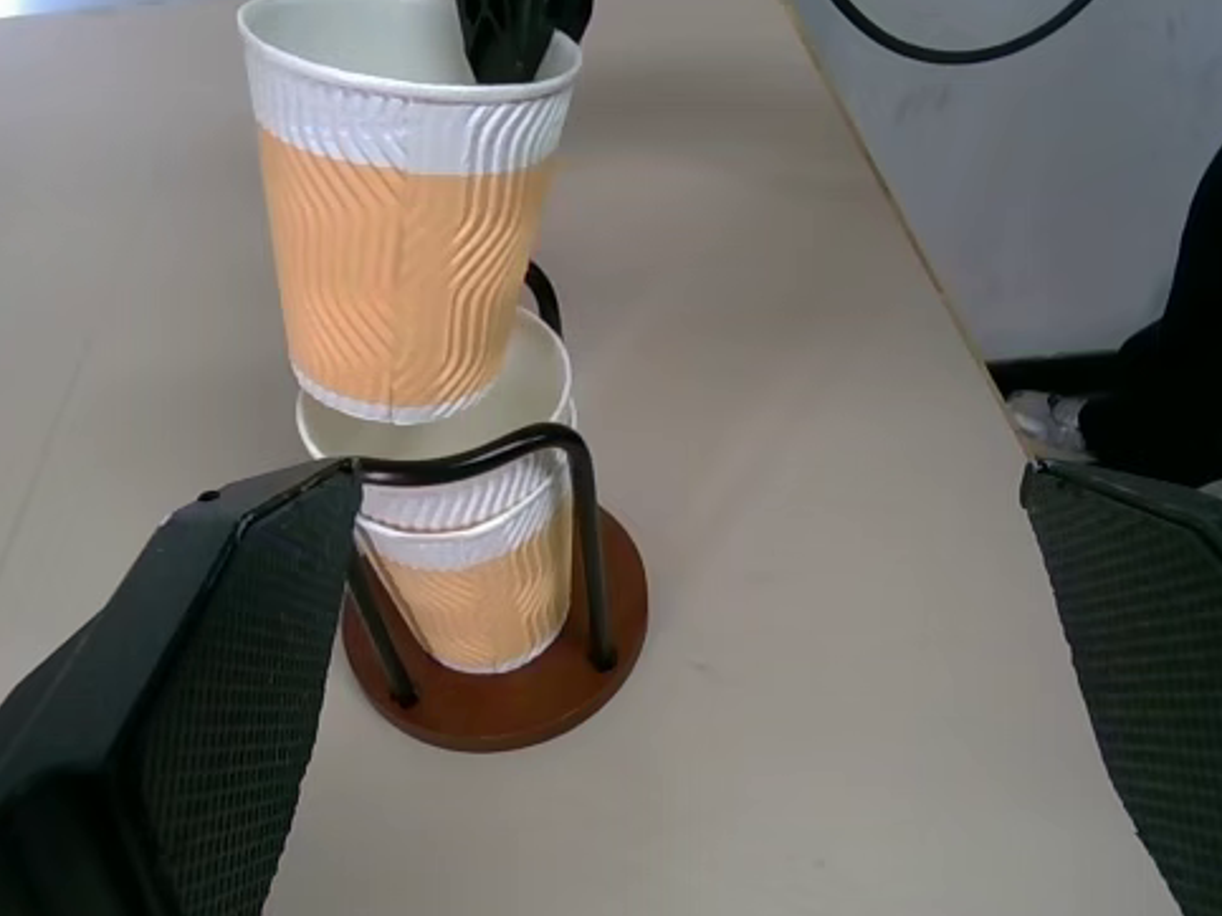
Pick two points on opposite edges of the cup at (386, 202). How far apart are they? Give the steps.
Real size ≈ 5.9 cm
Edges: (264, 171), (531, 239)
Size in the image = sqrt((531 - 264)^2 + (239 - 171)^2) = 276 px
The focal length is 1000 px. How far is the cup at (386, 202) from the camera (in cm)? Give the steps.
Depth = focal length * real size / size in the image = 1000 * 5.9 / 276 = 21.4 cm
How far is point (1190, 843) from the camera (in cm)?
7.6
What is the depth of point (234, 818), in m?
0.07
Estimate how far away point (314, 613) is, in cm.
9.0
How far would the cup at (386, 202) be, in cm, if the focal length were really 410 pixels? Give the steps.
Depth = focal length * real size / size in the image = 410 * 5.9 / 276 = 8.8 cm
